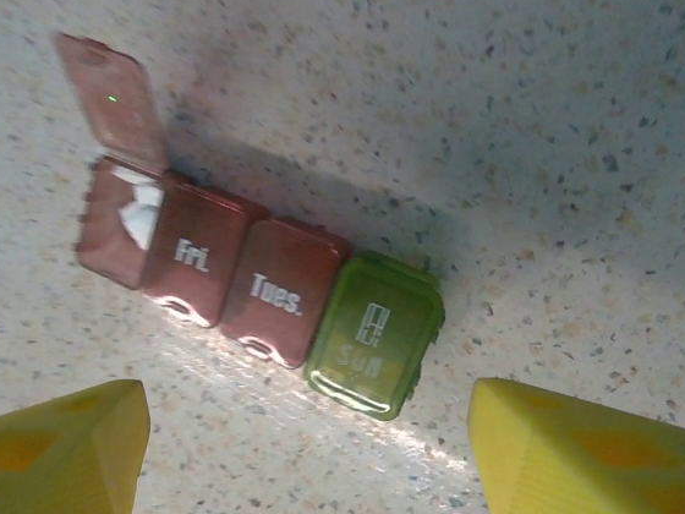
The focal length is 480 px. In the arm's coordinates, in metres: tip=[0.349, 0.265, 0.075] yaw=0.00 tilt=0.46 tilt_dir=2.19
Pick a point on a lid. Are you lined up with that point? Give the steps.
Lid: pixel (109, 104)
Where the gripper would land: (346, 340)
Gap right in the picture ≈ -0.061 m
Gap up in the picture ≈ 0.064 m
Picture right, in the arm's axes = (cos(yaw), sin(yaw)) = (cos(0.00), sin(0.00)) = (1.000, 0.000)
Picture up, in the arm's axes = (-sin(yaw), cos(yaw)) = (0.000, 1.000)
Move = gap right · picture right + gap up · picture up = -0.061 · (1.000, 0.000) + 0.064 · (0.000, 1.000) = (-0.061, 0.064) m
Goal = tip + move = (0.349, 0.265) + (-0.061, 0.064) = (0.288, 0.329) m
Distance to move = √((-0.061)² + 0.064²) = 0.088 m
Lined up (within 0.02 m)? 0.088 ≥ 0.02, so no
